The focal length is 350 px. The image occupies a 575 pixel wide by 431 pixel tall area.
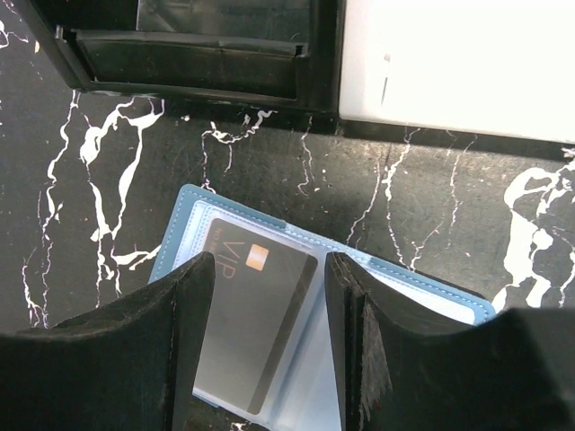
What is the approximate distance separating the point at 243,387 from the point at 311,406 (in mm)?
34

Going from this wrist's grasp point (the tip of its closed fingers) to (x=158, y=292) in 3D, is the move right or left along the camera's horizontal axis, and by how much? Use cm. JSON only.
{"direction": "left", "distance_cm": 2.7}

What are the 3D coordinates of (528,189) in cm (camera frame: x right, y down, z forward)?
(10.4, -1.3, 15.1)

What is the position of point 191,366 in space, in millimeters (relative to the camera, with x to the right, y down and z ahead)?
(-30, 46, 109)

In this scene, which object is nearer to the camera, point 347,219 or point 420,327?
point 420,327

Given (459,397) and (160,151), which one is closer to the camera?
(459,397)

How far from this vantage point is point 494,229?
6.10 inches

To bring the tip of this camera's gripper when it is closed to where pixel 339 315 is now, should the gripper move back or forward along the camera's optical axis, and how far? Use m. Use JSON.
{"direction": "back", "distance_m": 0.036}

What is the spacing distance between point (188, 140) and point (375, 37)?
0.351 ft

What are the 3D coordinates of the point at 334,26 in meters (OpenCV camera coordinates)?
(0.014, -0.059, 0.107)

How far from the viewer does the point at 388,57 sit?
0.113 meters

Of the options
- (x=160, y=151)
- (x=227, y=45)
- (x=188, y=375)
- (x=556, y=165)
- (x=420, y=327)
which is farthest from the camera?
(x=160, y=151)

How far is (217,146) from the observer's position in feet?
0.580

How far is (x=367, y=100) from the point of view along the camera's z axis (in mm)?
126

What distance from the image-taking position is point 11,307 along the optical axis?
8.22 inches

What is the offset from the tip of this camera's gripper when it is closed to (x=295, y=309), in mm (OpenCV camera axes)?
(11, 26, 16)

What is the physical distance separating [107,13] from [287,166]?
0.106 m

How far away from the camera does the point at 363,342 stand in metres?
0.083

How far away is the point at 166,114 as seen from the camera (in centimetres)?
18.1

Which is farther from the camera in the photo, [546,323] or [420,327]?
[420,327]

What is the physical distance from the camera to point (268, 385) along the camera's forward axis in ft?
0.561

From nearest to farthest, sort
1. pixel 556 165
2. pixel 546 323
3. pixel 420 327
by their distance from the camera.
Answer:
pixel 546 323, pixel 420 327, pixel 556 165

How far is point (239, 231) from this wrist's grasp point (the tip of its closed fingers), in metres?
0.025

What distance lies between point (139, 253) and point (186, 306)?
10.1cm

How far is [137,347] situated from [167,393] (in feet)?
0.081

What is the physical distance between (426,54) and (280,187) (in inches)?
3.37

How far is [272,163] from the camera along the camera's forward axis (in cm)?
17.2
